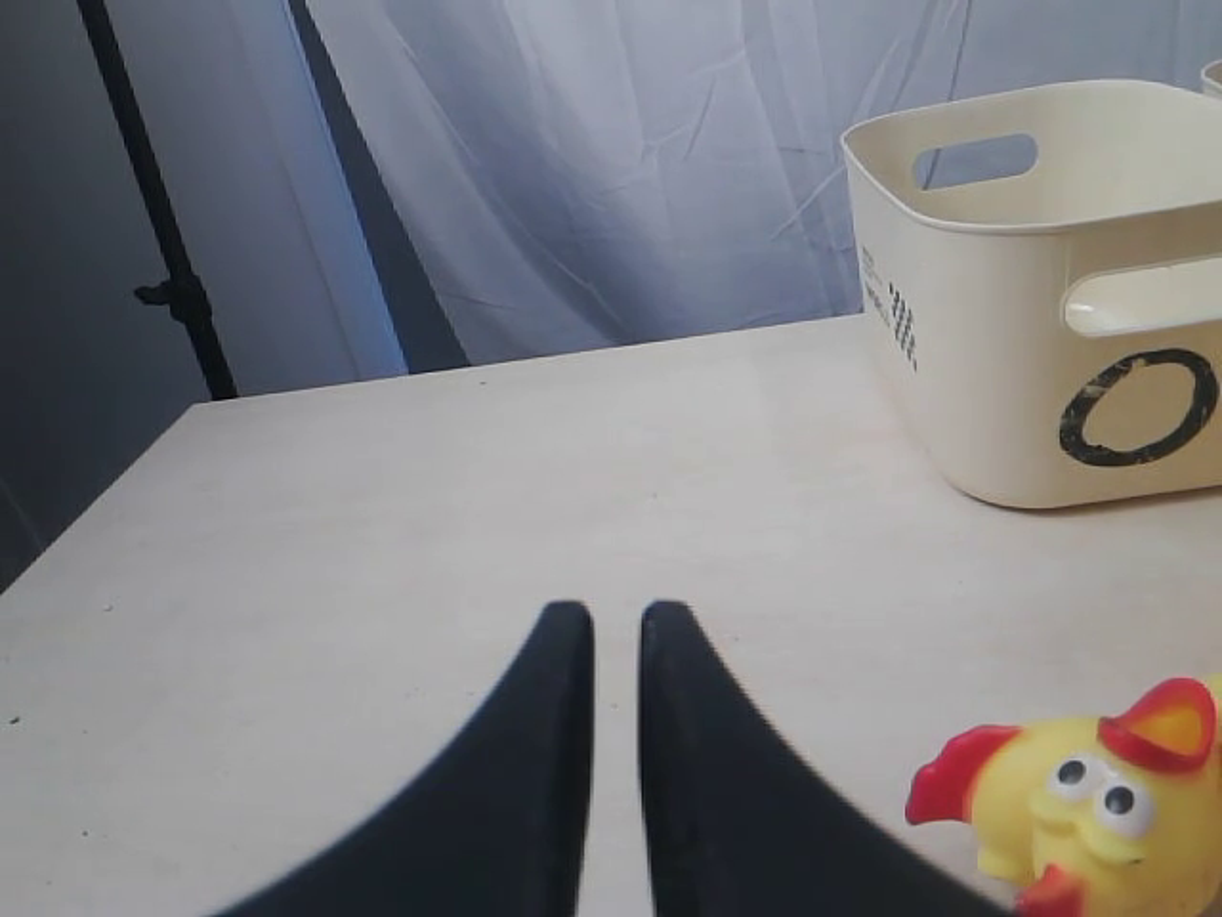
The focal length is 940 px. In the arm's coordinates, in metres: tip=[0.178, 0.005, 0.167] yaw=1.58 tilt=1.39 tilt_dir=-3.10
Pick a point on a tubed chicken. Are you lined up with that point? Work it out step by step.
Tubed chicken: pixel (1093, 812)
Spot straight below the gripper: below the image
Gap right in the image ≈ 0.098 m
Gap up in the image ≈ 0.062 m
Image right, in the arm's axes = (cos(yaw), sin(yaw)) = (cos(1.58), sin(1.58)) = (-0.009, 1.000)
Image up, in the arm's axes = (-sin(yaw), cos(yaw)) = (-1.000, -0.009)
Move = gap right × image right + gap up × image up = 0.098 × (-0.009, 1.000) + 0.062 × (-1.000, -0.009) = (-0.063, 0.097) m
New position = tip + move = (0.178, 0.005) + (-0.063, 0.097) = (0.115, 0.102) m
Length of the move = √((-0.063)² + 0.097²) = 0.116 m
Lined up (within 0.02 m)? 0.116 ≥ 0.02, so no
